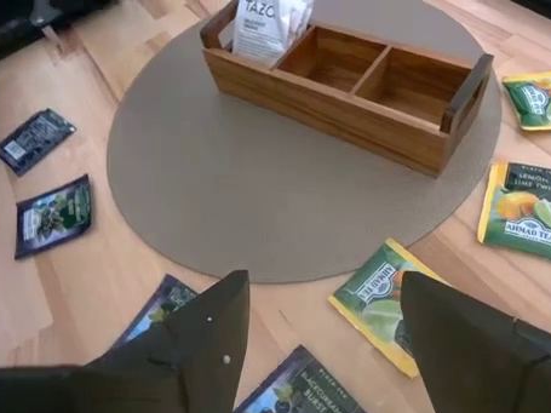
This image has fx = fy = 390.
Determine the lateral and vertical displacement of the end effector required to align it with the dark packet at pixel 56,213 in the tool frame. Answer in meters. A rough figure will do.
0.23 meters to the left, then 0.07 meters down
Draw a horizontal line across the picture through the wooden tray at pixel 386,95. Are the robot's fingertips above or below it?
below
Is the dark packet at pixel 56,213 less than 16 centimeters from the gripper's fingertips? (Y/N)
N
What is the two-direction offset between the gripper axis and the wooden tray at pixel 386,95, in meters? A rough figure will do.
0.07 meters to the right, then 0.04 meters up
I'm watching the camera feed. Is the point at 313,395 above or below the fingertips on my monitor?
below
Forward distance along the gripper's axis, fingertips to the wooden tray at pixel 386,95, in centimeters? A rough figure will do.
28 centimeters
